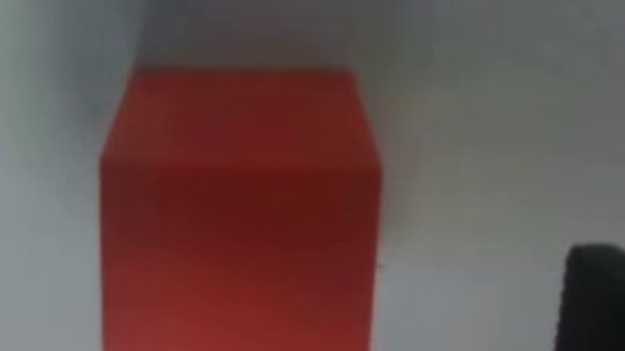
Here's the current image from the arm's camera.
Looking at the wrist feed, should the fingers be moved up or down to point at the red cube?

Up

find the forward offset of the red cube from the fingertips along the tool axis
Report lengths in centimeters. No need to be exact.

1 centimetre

